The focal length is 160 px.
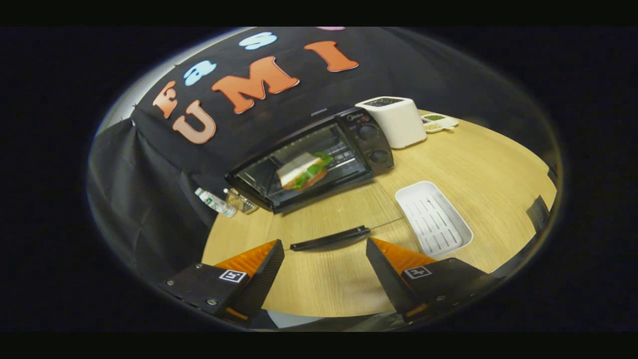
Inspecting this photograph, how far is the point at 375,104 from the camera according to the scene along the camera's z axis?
389 mm

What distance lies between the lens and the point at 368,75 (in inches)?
21.72

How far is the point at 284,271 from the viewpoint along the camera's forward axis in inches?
11.20

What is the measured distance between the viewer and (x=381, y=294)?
17.3 cm

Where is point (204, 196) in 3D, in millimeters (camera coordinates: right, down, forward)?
(-440, 45, 491)

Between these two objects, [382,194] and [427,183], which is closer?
[427,183]

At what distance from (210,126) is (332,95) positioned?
0.653 metres

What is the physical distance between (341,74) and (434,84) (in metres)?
0.514

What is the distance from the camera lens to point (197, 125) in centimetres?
64.1

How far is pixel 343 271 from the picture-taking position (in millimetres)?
234

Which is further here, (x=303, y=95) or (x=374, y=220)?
(x=303, y=95)

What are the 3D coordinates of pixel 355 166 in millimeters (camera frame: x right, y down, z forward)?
(73, -50, 360)

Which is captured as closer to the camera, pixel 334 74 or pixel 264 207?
pixel 264 207

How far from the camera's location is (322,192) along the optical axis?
0.378 meters

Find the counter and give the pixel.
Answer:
(478, 170)

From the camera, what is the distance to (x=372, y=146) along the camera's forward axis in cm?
29.8

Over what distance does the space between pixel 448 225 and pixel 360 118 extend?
0.256 meters

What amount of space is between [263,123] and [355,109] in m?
0.590
